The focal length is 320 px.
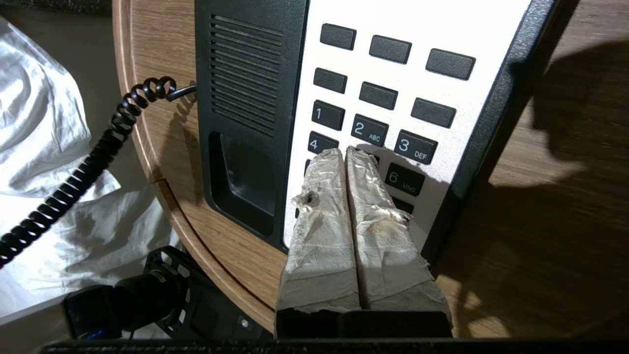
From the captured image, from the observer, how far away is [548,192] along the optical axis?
0.13 metres

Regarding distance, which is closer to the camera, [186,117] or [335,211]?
[335,211]

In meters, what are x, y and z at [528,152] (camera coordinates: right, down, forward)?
(0.088, -0.011, 0.130)

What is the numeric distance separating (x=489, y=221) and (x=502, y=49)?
83mm

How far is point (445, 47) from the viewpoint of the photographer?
0.10m

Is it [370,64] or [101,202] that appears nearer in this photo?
[370,64]

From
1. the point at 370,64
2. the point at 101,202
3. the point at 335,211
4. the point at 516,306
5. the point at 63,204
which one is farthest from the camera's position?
the point at 101,202

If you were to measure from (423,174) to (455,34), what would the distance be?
5.0 centimetres

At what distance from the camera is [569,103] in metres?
0.12

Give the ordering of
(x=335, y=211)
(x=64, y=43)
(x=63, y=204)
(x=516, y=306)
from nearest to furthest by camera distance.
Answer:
(x=335, y=211) < (x=516, y=306) < (x=63, y=204) < (x=64, y=43)

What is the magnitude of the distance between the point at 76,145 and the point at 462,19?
0.59 meters

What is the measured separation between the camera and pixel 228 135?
0.579 ft

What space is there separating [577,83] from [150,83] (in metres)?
0.24

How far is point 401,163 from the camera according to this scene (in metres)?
0.13

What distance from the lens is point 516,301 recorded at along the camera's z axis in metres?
0.15

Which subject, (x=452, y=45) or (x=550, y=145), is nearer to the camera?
(x=452, y=45)

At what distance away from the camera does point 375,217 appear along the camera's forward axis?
0.09 m

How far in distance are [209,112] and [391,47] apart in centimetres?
10.9

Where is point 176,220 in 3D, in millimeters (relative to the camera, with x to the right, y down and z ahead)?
(-132, 39, 299)

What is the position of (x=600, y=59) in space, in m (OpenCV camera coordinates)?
(0.099, -0.042, 0.109)

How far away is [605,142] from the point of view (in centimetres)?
11.6

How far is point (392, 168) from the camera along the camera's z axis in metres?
0.13

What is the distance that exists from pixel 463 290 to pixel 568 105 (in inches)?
3.99
